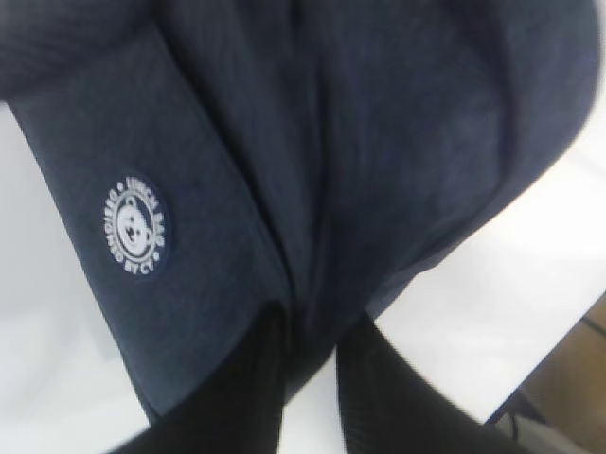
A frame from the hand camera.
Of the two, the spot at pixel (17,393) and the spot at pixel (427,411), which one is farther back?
The spot at pixel (17,393).

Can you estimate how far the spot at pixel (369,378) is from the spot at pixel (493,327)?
22.5cm.

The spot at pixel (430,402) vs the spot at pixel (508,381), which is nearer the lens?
The spot at pixel (430,402).

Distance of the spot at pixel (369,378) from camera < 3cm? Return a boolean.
False

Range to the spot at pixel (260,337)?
9.6cm.

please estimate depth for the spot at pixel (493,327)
27.9cm.

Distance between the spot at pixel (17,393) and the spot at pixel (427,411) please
23.8cm.

